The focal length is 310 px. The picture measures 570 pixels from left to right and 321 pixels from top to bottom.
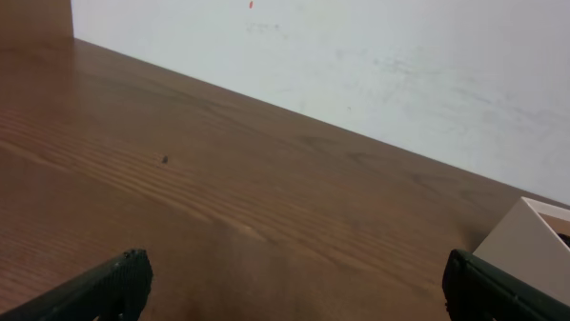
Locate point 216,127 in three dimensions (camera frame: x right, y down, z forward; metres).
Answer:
(-0.107, -0.053, 0.489)

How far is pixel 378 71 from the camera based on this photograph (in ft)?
1.791

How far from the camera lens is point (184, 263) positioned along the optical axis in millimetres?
277

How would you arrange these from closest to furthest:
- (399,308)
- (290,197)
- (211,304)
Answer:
(211,304), (399,308), (290,197)

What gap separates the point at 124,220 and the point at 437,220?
1.306 ft

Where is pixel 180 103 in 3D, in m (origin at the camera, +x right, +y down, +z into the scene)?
(-0.174, -0.096, 0.520)

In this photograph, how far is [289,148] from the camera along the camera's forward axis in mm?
496

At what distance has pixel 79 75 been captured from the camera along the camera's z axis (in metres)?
0.507

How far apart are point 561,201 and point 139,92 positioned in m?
0.830

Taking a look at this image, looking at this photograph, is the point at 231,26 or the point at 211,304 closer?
the point at 211,304

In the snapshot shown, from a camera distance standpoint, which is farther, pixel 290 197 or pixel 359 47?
pixel 359 47

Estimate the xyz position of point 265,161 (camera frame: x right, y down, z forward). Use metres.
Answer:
(-0.028, 0.001, 0.446)

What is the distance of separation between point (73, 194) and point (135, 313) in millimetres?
271

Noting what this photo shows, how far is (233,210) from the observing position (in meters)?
0.348

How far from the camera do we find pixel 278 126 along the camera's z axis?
0.546 metres

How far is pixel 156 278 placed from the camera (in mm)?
259

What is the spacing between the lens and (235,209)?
13.77 inches

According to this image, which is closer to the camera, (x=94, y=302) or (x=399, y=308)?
(x=94, y=302)

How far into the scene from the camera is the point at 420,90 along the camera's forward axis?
1.801 ft

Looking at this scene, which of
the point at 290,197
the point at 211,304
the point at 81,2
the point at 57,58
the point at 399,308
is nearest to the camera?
the point at 211,304

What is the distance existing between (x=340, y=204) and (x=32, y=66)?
1.719 feet

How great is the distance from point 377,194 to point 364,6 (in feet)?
1.009

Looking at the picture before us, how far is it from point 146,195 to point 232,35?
0.358m
